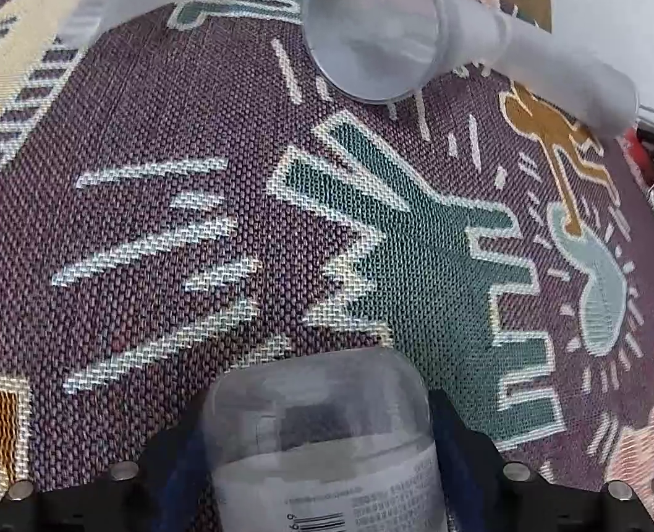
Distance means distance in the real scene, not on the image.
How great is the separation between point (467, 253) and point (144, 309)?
0.487 feet

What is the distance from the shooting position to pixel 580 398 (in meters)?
0.178

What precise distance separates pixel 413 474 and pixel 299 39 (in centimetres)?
23.1

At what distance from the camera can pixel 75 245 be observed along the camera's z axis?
0.118 meters

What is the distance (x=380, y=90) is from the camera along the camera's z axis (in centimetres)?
18.1

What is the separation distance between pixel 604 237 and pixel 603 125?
150mm

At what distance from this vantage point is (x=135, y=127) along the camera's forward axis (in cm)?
14.5

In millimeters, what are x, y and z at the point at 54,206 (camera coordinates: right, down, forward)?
(-106, -26, 121)

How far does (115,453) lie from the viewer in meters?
0.098

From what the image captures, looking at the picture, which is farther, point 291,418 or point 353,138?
point 353,138

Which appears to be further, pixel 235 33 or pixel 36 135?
pixel 235 33

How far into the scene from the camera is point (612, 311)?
22.3cm

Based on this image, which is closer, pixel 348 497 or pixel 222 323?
pixel 348 497

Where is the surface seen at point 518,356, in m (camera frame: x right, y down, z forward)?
(0.097, 0.044, 0.171)

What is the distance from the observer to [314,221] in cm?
15.8

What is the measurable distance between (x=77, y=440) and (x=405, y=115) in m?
0.223

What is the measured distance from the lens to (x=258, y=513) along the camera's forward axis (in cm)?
7.5
